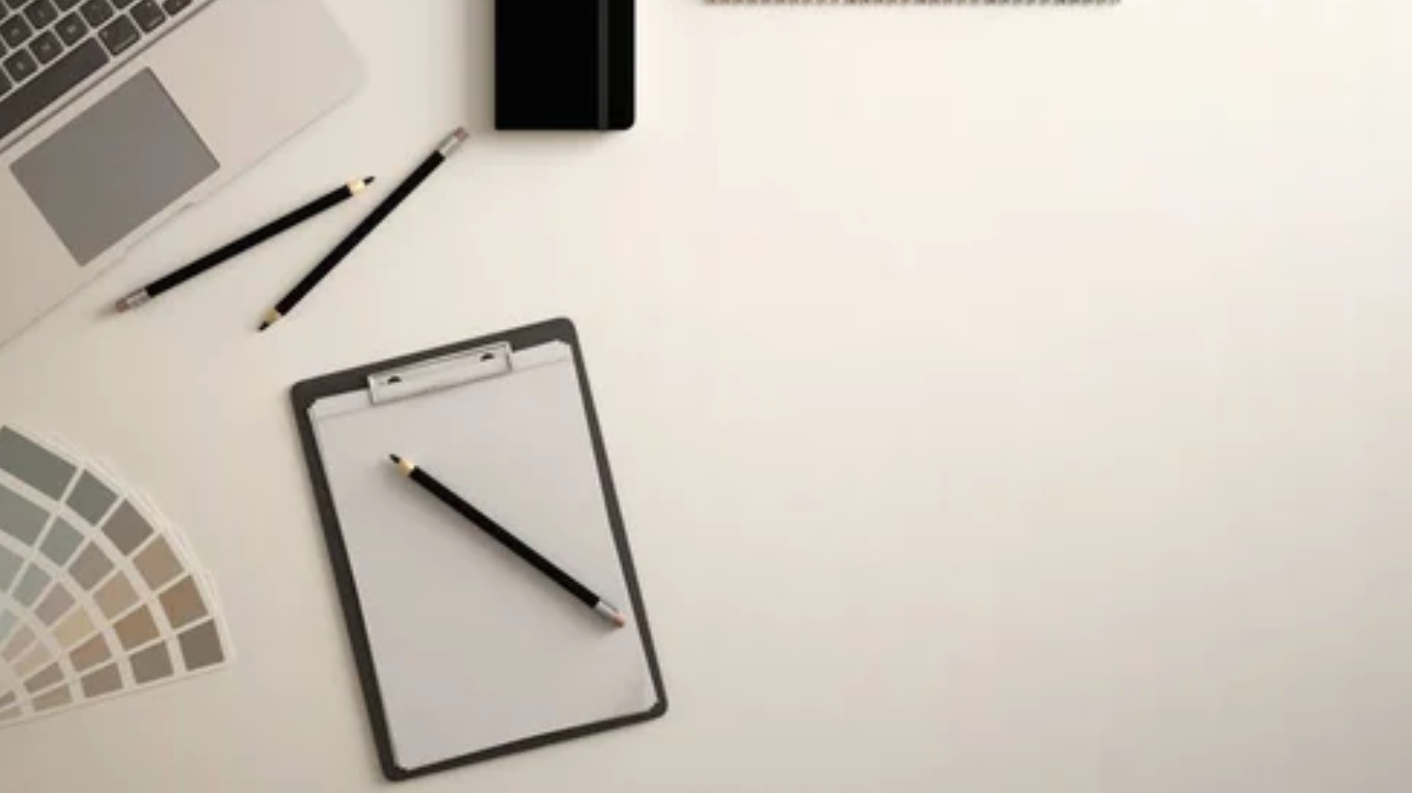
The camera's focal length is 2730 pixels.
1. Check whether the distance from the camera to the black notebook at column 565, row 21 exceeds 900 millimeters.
yep
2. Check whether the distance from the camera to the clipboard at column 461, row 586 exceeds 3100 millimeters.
nope
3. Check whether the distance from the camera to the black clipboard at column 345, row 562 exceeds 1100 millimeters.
yep
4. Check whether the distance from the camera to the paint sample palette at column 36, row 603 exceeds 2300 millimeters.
nope
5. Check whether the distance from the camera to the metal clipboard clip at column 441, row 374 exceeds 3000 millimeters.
nope
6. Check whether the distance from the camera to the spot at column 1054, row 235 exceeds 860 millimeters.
yep
